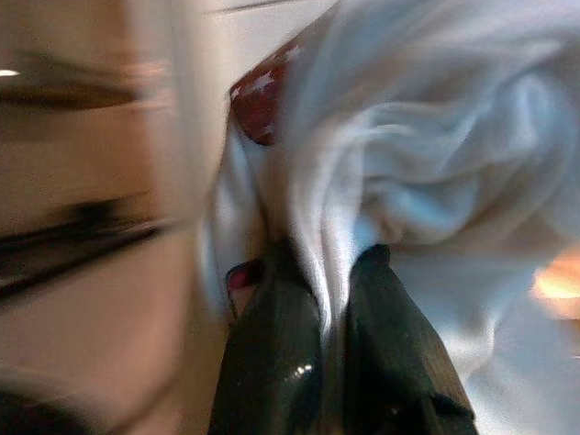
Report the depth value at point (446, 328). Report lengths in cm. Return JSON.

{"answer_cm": 9.7}

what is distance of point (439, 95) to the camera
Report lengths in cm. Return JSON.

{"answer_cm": 7.1}

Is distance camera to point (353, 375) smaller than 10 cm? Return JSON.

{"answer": true}

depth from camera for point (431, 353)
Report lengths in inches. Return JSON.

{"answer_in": 2.4}

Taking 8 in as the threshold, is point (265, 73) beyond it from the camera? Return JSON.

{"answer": false}

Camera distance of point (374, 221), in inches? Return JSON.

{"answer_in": 3.0}

